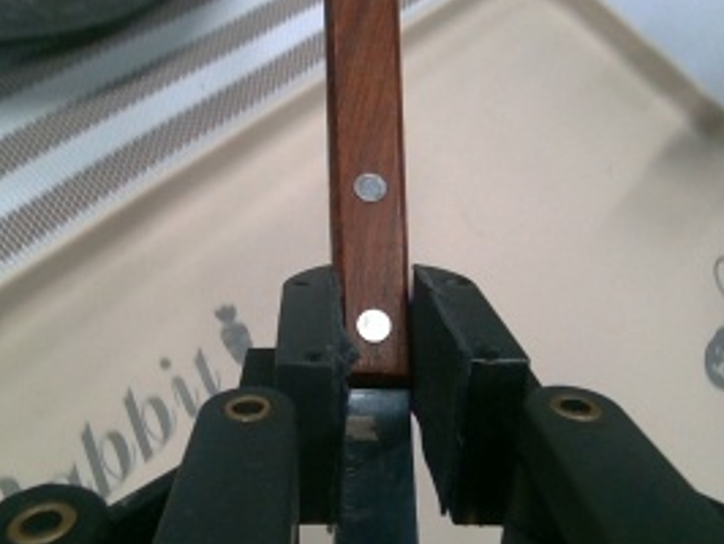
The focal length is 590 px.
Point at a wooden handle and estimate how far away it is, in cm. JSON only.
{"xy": [363, 12], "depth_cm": 11.2}
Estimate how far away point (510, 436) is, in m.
0.077
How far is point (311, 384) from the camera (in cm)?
7.6
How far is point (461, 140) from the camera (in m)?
0.232
